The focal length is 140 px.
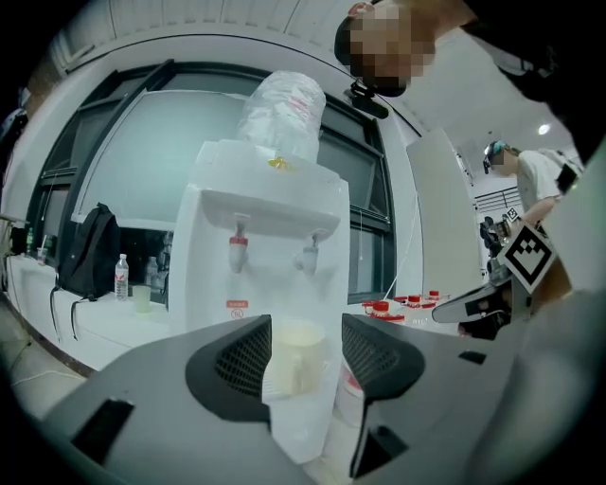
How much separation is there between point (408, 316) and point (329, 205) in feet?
2.112

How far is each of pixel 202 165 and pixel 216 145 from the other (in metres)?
0.044

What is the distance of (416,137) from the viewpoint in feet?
4.622

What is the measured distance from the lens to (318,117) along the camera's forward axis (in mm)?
388

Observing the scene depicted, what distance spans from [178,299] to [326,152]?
1397 millimetres

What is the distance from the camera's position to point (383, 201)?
1.266 m

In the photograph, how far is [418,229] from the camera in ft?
3.184

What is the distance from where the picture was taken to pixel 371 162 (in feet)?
4.496

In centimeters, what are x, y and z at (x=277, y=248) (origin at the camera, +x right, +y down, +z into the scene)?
(-4.5, 1.0, 24.1)

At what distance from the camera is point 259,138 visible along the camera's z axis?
25.6 cm

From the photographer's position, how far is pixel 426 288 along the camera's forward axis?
855mm

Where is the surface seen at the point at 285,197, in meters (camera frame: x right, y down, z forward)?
(-0.030, -0.072, 0.219)

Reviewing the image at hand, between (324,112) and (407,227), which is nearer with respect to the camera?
(407,227)

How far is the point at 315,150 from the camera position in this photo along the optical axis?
1.204 ft

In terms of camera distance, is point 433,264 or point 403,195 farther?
point 403,195

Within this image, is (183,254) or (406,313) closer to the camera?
(183,254)

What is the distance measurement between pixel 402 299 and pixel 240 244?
0.863 meters

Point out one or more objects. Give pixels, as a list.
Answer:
- cup [296, 355]
